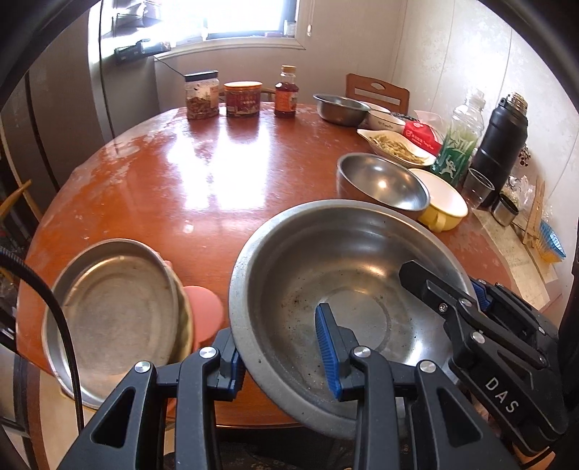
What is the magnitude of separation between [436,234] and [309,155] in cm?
25.4

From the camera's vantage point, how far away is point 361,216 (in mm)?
146

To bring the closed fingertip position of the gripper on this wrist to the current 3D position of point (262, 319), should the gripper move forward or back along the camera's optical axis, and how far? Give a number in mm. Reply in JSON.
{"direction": "back", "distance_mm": 24}

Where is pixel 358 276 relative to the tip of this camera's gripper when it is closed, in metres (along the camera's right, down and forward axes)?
(0.052, -0.018, 0.023)

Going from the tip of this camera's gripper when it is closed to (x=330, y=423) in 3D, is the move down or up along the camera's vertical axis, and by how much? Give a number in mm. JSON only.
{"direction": "down", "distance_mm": 28}

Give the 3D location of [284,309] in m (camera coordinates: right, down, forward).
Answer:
(-0.001, 0.035, 0.131)

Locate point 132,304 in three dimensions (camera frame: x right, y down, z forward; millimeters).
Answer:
(-124, 42, 142)

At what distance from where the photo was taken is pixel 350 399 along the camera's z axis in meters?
0.065

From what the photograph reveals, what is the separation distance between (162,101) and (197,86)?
0.969m

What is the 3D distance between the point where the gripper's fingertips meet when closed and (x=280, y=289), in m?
0.013

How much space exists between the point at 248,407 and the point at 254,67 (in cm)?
150.5

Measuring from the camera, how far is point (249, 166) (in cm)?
33.1

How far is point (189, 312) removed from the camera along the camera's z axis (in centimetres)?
14.2

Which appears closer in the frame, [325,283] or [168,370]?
[168,370]

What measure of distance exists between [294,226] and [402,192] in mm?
198

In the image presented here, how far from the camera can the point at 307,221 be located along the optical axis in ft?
0.453

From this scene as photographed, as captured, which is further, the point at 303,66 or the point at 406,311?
the point at 303,66

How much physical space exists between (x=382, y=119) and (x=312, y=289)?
1.716 ft

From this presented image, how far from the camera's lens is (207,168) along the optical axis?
32.3 centimetres

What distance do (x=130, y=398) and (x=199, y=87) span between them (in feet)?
2.095

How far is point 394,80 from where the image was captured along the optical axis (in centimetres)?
103.5

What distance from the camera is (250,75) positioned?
1.024 meters

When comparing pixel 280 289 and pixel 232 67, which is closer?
pixel 280 289

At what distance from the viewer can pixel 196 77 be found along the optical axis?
1.342 feet

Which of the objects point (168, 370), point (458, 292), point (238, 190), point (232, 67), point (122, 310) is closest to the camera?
point (168, 370)

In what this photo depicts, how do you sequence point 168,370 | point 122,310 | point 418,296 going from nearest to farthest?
1. point 168,370
2. point 418,296
3. point 122,310

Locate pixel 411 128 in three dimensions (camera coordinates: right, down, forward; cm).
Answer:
(30.8, -30.7, 42.3)
